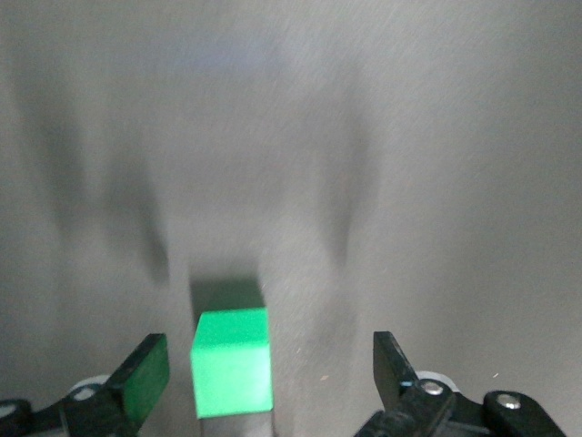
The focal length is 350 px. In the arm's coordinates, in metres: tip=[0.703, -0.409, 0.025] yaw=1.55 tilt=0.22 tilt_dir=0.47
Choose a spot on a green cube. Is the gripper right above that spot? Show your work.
Green cube: at (232, 373)
Going straight down, the gripper lands at: (271, 355)
Offset right in the image ≈ -0.018 m
Offset up in the image ≈ -0.004 m
Image right, in the arm's axes = (cos(yaw), sin(yaw)) = (cos(1.55), sin(1.55)) = (0.021, 1.000)
Image up, in the arm's axes = (-sin(yaw), cos(yaw)) = (-1.000, 0.021)
Move = offset right × image right + offset up × image up = -0.018 × (0.021, 1.000) + (-0.004) × (-1.000, 0.021) = (0.004, -0.018) m
Goal = tip + move = (0.703, -0.409) + (0.004, -0.018) = (0.707, -0.427) m
Distance to move = √(0.004² + (-0.018)²) = 0.018 m
Lined up (within 0.02 m)? 0.018 < 0.02, so yes
